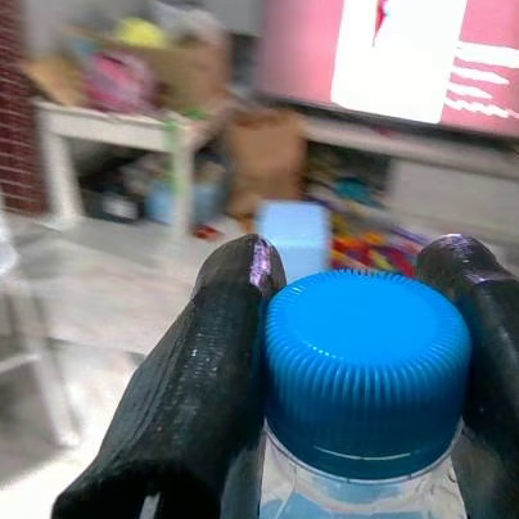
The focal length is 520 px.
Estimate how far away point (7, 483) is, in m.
0.90
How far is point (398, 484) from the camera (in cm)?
6.9
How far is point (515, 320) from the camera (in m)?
0.07
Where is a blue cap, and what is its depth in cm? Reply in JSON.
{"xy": [369, 350], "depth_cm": 6.5}
